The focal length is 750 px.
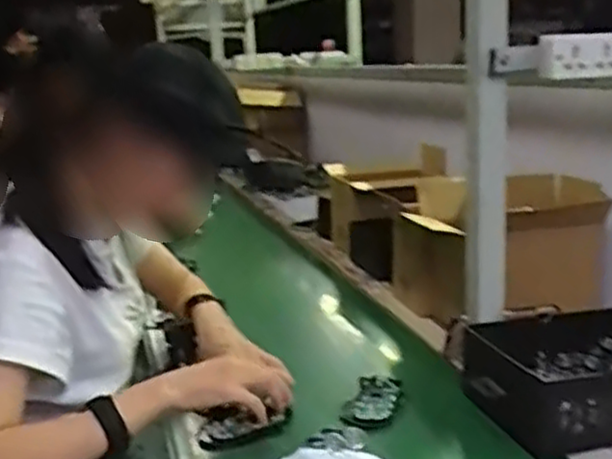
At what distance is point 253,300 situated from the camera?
1.913 m

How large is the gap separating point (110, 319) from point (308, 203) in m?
1.147

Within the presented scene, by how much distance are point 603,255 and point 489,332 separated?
0.919 ft

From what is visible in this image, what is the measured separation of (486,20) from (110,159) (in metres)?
0.455

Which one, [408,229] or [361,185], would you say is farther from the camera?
[361,185]

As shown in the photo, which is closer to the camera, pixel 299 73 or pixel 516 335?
pixel 516 335

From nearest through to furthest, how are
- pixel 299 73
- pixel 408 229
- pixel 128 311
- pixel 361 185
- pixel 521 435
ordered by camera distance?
pixel 521 435
pixel 128 311
pixel 408 229
pixel 361 185
pixel 299 73

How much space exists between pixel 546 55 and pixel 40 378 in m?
0.685

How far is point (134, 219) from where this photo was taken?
0.968m

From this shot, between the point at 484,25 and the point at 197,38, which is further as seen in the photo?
the point at 197,38

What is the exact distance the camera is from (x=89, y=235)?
0.922 m

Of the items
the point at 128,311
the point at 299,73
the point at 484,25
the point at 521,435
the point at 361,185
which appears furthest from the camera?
the point at 299,73

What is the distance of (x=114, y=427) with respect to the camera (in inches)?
31.94

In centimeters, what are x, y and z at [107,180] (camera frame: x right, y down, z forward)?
(-22.2, -5.5, 84.8)

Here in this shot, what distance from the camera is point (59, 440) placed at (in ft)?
2.581

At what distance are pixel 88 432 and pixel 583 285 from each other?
0.694 meters

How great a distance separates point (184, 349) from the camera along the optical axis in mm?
1099

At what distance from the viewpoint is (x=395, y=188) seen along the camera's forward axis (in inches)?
54.94

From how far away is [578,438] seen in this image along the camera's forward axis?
2.535 ft

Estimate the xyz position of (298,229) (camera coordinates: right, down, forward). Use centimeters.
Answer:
(-1.9, 0.1, 183.8)

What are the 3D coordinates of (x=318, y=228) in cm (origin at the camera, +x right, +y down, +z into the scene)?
(2.9, -0.3, 173.1)

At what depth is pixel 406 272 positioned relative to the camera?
1.228 metres

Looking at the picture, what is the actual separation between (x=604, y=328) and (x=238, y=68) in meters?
1.594
